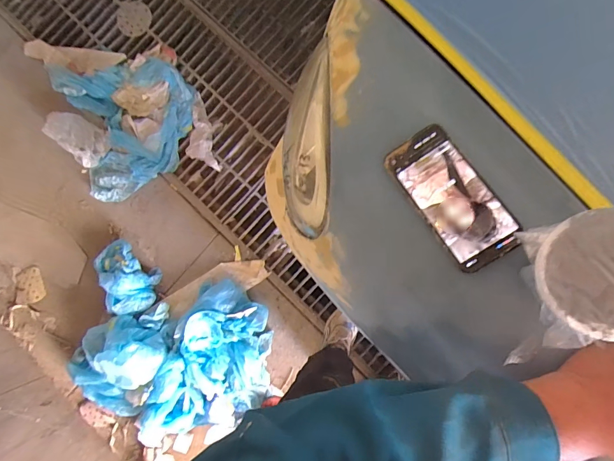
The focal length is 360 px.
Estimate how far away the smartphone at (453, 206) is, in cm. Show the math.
Opposite edges: (410, 138), (498, 258)
Real size parallel to the image plane ≈ 16.5 cm
Size in the image = √((498 - 410)² + (258 - 138)²) = 149 px
Depth = focal length · real size / size in the image = 360 · 16.5 / 149 = 39.9 cm
